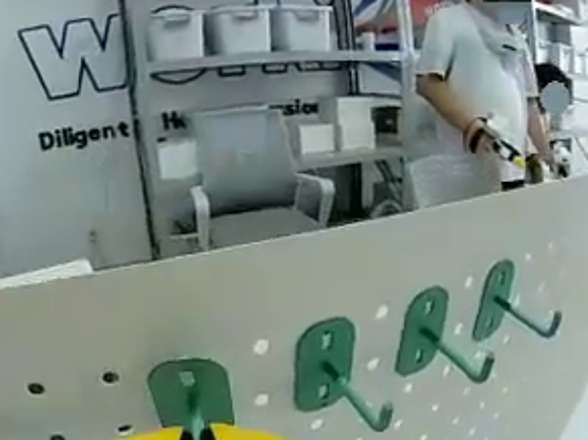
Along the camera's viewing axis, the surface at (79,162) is 2.22m out.
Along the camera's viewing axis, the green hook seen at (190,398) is 0.12m out.
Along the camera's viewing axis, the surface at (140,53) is 1.69m out.
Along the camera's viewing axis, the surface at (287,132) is 2.35m out.
